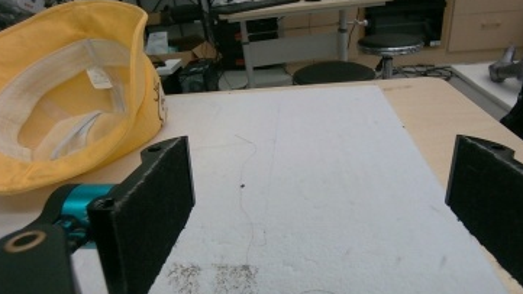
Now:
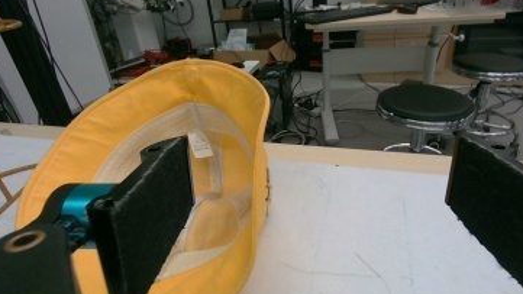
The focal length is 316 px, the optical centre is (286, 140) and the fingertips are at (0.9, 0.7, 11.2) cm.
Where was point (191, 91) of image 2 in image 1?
[84, 29]
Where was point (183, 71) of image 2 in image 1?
[73, 11]
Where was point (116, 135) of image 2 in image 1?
[10, 68]
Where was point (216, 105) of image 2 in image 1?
[107, 36]
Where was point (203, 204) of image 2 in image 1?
[102, 115]
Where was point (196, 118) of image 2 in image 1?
[92, 54]
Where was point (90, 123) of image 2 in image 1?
out of view
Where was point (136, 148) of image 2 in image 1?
[34, 82]
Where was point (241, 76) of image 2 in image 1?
[126, 7]
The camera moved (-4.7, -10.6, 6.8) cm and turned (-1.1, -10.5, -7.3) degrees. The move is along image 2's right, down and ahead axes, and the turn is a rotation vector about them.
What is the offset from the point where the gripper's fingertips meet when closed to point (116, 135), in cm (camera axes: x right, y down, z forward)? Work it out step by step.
In image 1: (10, 68)
Lens distortion: small
With the camera's turn undone = (10, 68) rotated by (1.1, 10.5, 7.3) degrees = (108, 44)
Parallax in y = 44 - 135 = -91 px
Pixels from centre = 44 - 140 = -96 px
Depth = (focal length * move down - pixels from centre * move ahead) / parallax = (316 * (-10.6) - (-96) * 6.8) / (-91) = (-3349.6 - (-652.8)) / (-91) = -2696.8 / (-91) = 29.6 cm
Right of the camera = (x - centre x) * depth / focal length = (116 - 286) * 29.6 / 316 = -15.9 cm
Down from the camera = (y - centre y) * depth / focal length = (135 - 140) * 29.6 / 316 = -0.5 cm
Offset = (right, down, depth) - fingertips = (-15.9, -0.5, 29.6) - (0.9, 0.7, 11.2) = (-16.8, -1.2, 18.4) cm
Would closing now pinch that exact spot? no
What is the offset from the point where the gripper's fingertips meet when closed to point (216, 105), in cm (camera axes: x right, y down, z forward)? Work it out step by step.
In image 1: (107, 36)
Lens distortion: small
With the camera's turn undone = (107, 36) rotated by (1.1, 10.5, 7.3) degrees = (189, 21)
Parallax in y = 21 - 105 = -84 px
Pixels from centre = 21 - 140 = -119 px
Depth = (focal length * move down - pixels from centre * move ahead) / parallax = (316 * (-10.6) - (-119) * 6.8) / (-84) = (-3349.6 - (-809.2)) / (-84) = -2540.4 / (-84) = 30.2 cm
Right of the camera = (x - centre x) * depth / focal length = (216 - 286) * 30.2 / 316 = -6.7 cm
Down from the camera = (y - centre y) * depth / focal length = (105 - 140) * 30.2 / 316 = -3.3 cm
Offset = (right, down, depth) - fingertips = (-6.7, -3.3, 30.2) - (0.9, 0.7, 11.2) = (-7.6, -4.0, 19.0) cm
Would closing now pinch that exact spot? no
